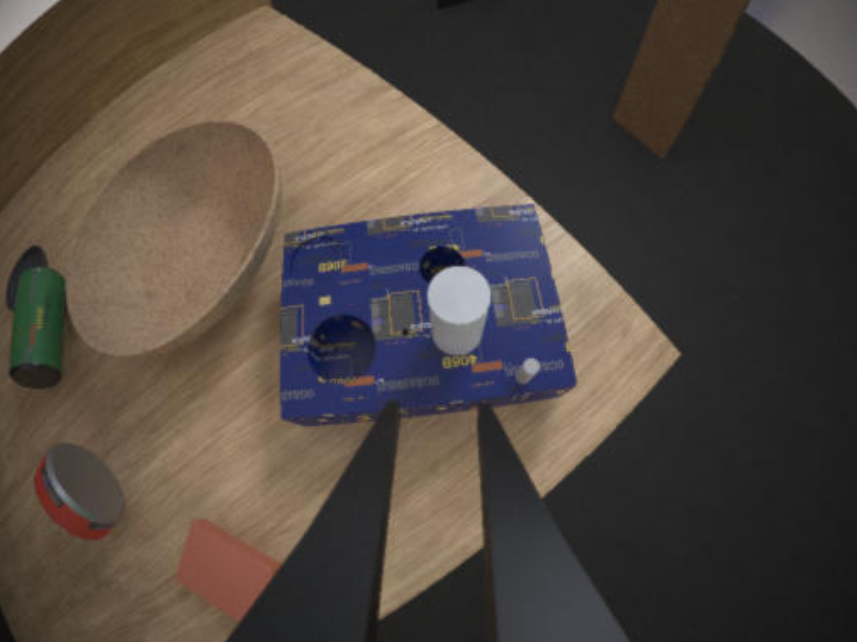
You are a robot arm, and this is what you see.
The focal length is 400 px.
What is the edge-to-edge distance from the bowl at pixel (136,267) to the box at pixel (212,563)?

13.0 centimeters

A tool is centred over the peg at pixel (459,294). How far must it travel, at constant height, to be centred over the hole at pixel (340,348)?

7.6 centimeters

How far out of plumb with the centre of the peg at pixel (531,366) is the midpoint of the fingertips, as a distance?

6.2 centimeters

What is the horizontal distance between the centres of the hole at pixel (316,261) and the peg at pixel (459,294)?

11.3 centimeters

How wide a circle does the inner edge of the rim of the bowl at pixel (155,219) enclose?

23.5 centimeters

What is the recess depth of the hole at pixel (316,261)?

0.3 centimeters

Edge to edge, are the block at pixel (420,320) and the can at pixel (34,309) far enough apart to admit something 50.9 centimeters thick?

no

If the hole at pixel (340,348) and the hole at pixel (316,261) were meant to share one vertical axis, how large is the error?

6.9 centimeters

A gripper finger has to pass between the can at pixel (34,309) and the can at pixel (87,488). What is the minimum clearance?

9.3 centimeters

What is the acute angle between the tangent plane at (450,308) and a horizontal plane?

0°

